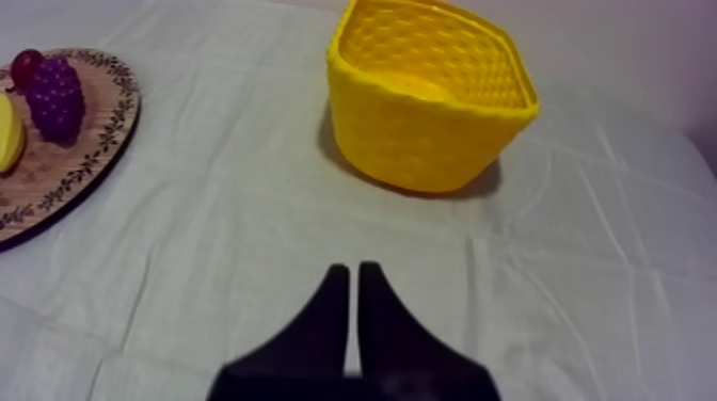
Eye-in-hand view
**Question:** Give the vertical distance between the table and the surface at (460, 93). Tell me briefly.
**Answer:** Its height is 17 millimetres.

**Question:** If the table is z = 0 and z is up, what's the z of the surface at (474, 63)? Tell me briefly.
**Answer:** Its height is 56 millimetres.

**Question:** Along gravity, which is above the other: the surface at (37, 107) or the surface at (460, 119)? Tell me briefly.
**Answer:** It's the surface at (460, 119).

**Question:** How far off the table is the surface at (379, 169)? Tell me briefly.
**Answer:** Its height is 20 millimetres.

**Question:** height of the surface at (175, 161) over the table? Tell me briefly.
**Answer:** Its height is 0 millimetres.

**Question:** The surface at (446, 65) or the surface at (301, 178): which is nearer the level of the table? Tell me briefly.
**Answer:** It's the surface at (301, 178).

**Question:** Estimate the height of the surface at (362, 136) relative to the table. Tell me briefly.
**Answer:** It's 50 millimetres up.

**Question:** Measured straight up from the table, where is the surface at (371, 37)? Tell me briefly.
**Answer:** Its height is 51 millimetres.

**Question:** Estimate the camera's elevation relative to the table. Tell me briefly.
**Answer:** It's 259 millimetres up.

